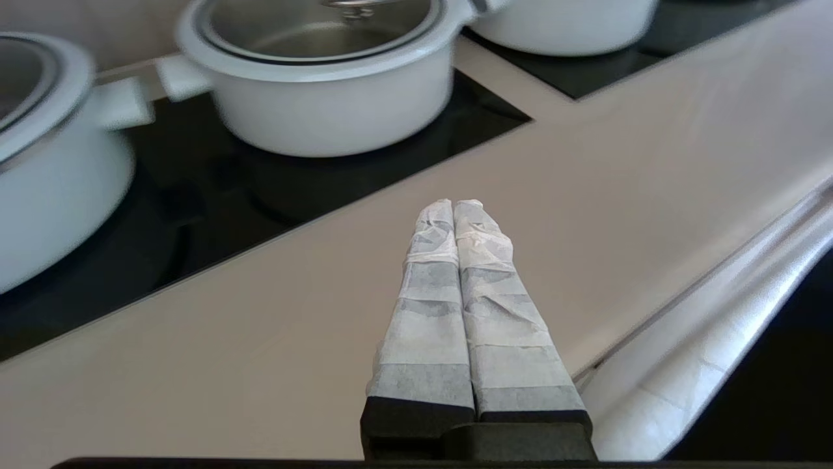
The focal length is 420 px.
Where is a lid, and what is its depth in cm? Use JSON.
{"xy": [276, 31], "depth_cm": 64.3}
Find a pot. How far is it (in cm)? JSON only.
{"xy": [65, 158], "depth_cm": 37.8}
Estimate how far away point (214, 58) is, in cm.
43.0
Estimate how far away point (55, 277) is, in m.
0.395
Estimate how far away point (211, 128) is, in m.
0.546
